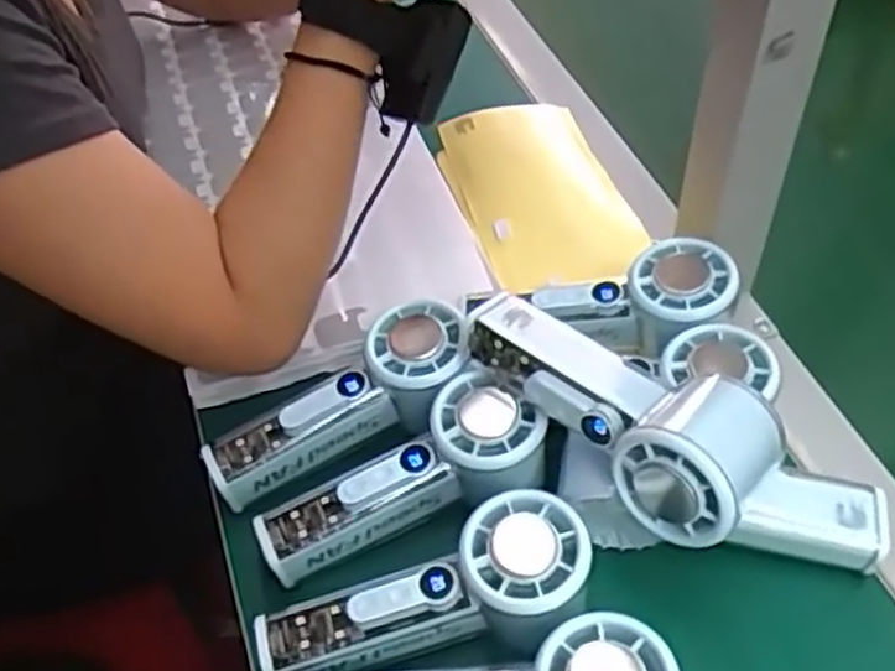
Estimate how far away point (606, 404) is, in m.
0.402
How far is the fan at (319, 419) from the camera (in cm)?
48.6
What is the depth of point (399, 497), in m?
0.436
